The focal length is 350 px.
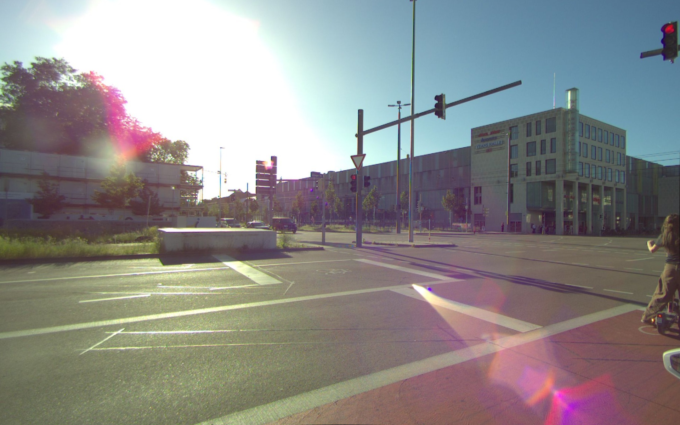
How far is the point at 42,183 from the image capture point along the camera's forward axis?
35787mm

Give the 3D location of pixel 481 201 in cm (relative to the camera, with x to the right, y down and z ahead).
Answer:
(2852, -272, 7160)

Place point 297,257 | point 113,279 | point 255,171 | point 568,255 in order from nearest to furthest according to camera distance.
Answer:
point 113,279 < point 297,257 < point 568,255 < point 255,171

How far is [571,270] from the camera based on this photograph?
9.76 metres

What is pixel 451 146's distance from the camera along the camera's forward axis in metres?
77.9

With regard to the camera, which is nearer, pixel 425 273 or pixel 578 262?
pixel 425 273

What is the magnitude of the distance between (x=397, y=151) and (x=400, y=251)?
28854 millimetres

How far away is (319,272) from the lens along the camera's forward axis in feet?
27.7

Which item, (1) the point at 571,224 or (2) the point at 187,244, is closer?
(2) the point at 187,244

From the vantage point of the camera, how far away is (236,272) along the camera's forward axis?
8317 millimetres

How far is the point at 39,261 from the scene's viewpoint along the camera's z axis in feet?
30.2

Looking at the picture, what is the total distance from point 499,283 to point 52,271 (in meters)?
10.1

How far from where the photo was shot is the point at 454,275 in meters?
8.63

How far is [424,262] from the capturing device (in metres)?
10.6

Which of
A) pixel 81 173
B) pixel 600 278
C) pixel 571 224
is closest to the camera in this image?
pixel 600 278

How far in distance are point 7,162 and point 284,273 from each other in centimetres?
4484

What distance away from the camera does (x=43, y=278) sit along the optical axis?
716cm

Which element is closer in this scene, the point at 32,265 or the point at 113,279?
the point at 113,279

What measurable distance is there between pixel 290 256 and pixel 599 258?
11.3m

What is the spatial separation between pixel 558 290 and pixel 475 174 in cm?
7050

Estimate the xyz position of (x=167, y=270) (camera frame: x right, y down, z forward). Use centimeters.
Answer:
(-414, 127, 824)

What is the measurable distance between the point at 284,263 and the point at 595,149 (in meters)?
77.7

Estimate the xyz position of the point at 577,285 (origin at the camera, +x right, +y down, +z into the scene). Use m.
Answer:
(5.09, 1.48, 7.56)
